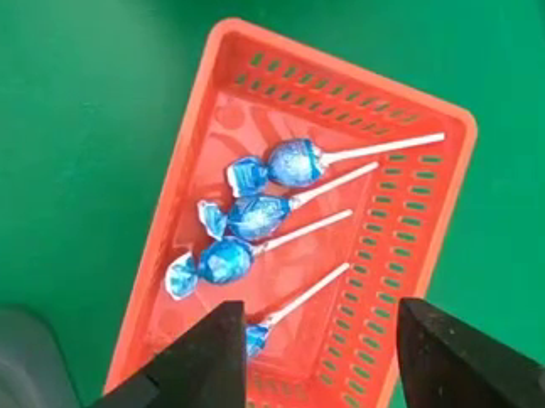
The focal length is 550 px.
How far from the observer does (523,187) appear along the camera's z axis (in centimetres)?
30.1

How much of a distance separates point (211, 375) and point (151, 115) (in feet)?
0.637

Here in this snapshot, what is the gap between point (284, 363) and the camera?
0.269 metres

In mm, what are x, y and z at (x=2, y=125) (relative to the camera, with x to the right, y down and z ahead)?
(-115, -33, 234)

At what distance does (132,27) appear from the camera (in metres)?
0.245

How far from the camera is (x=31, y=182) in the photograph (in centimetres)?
23.9

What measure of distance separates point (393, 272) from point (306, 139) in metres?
0.070

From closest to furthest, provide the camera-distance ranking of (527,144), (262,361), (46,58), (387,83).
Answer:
1. (387,83)
2. (46,58)
3. (262,361)
4. (527,144)

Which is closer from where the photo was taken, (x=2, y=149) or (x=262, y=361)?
(x=2, y=149)

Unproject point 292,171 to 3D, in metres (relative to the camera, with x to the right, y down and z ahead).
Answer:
(0.009, -0.014, 0.246)

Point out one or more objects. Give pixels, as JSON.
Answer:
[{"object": "orange basket", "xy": [400, 289]}]

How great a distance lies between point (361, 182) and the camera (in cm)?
27.1

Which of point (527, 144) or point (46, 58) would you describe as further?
point (527, 144)

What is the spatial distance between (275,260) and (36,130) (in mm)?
122

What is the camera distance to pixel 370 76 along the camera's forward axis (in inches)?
8.43

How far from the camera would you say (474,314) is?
0.298m

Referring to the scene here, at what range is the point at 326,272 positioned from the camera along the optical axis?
271 mm

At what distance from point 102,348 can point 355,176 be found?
0.472 feet
